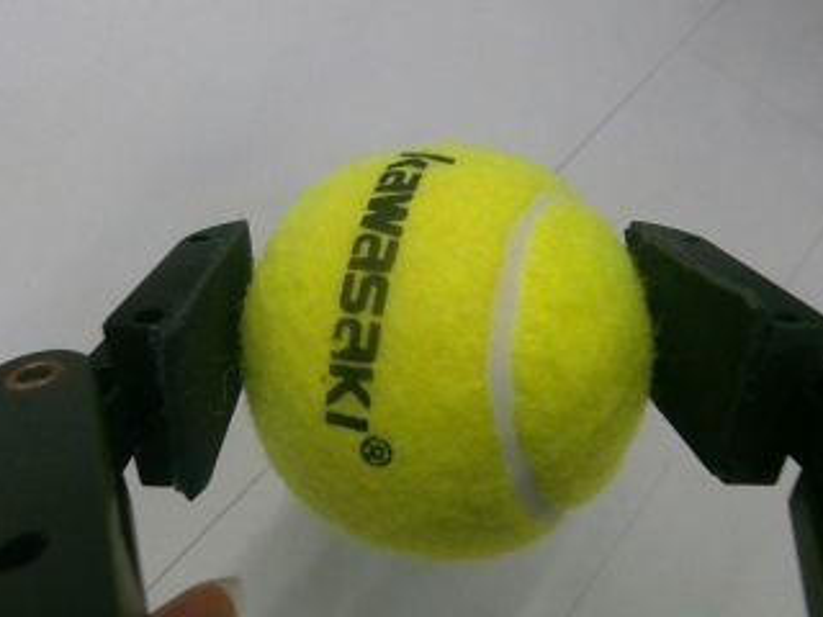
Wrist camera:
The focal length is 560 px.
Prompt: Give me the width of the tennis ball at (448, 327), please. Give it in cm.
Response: 6.5cm

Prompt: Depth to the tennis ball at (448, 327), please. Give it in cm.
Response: 7.6cm

